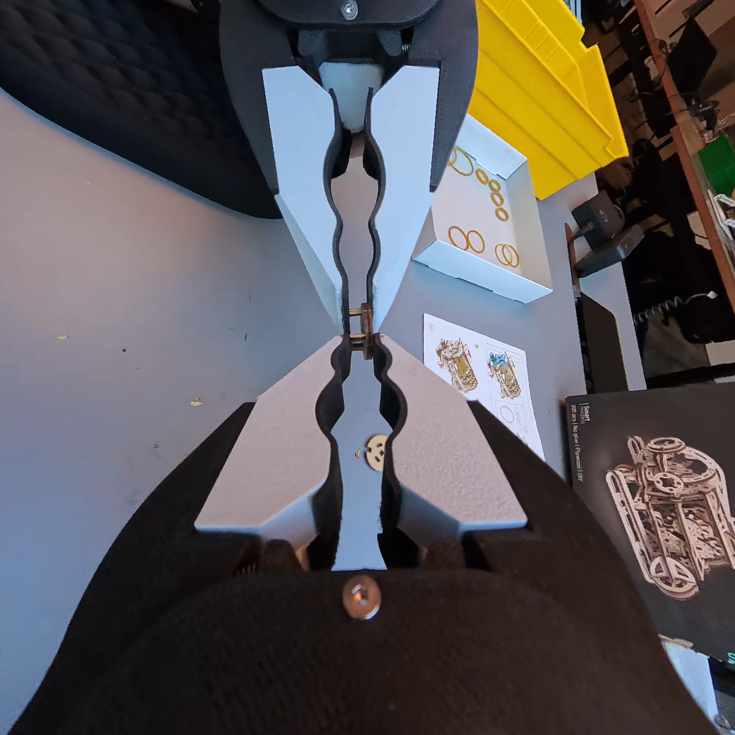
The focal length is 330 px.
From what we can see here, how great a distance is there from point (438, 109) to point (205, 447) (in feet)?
0.461

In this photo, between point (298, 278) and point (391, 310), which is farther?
point (391, 310)

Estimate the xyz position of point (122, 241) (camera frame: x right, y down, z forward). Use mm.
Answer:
(-134, -69, 180)

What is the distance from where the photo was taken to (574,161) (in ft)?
1.334

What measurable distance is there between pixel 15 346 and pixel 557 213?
0.609 m

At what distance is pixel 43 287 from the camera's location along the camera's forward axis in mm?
157

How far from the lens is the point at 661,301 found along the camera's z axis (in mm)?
1493

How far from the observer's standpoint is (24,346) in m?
0.148

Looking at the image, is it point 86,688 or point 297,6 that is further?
point 297,6

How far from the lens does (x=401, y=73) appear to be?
120mm

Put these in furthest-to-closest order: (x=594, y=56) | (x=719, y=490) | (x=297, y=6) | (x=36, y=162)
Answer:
(x=594, y=56)
(x=719, y=490)
(x=36, y=162)
(x=297, y=6)

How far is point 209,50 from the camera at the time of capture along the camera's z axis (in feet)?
0.722

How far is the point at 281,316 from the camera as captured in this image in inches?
8.61

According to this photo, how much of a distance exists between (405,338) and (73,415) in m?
0.210

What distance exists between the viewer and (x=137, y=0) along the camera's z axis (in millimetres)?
201

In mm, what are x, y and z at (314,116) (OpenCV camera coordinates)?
(-20, -94, 123)

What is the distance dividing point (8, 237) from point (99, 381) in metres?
0.078
